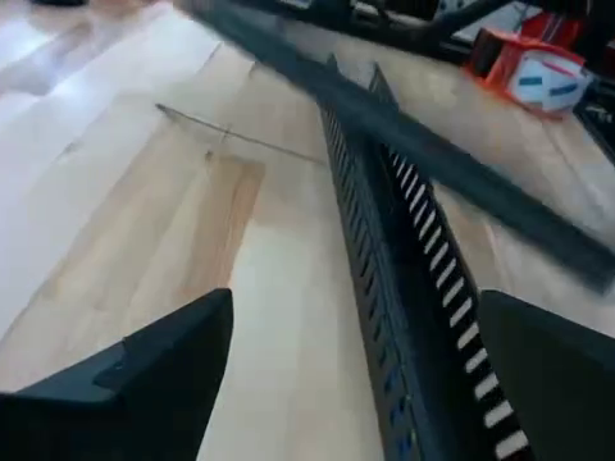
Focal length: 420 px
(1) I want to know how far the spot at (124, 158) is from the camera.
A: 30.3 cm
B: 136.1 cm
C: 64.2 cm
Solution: A
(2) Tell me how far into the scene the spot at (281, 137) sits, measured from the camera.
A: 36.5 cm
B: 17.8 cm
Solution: A
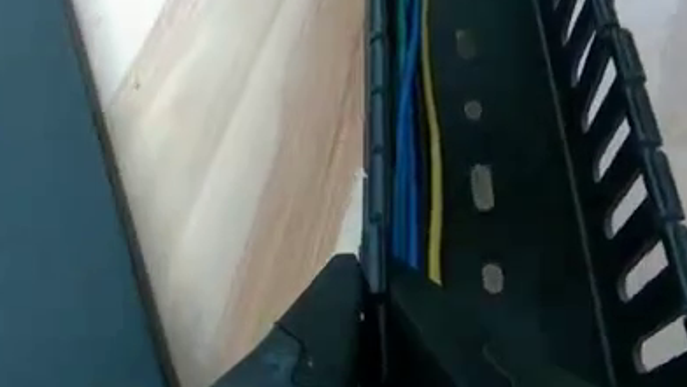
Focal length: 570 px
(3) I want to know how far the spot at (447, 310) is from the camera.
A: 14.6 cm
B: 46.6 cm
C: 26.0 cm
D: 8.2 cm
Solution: D
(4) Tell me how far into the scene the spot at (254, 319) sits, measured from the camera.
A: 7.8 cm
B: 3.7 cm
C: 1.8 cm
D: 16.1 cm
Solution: D
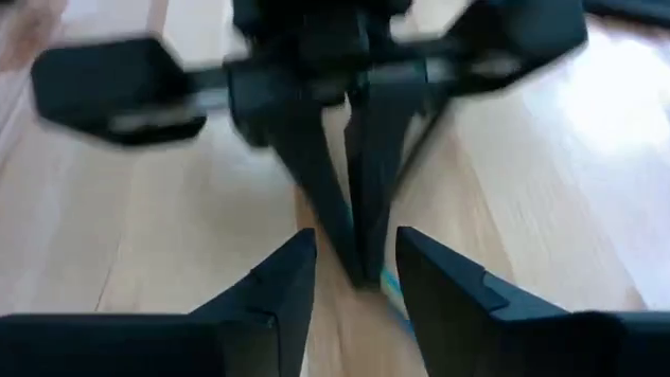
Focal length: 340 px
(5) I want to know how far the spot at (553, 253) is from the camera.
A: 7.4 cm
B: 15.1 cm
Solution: B
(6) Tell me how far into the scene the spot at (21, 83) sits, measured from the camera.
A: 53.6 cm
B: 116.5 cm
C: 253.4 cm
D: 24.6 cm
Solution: D
